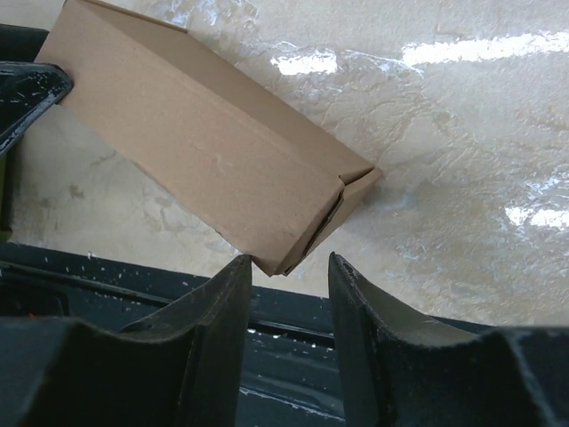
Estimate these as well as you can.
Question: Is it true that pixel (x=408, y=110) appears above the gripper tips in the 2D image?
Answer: Yes.

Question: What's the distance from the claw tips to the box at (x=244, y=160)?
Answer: 0.047 metres.

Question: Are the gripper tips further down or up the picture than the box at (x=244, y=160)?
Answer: Down.

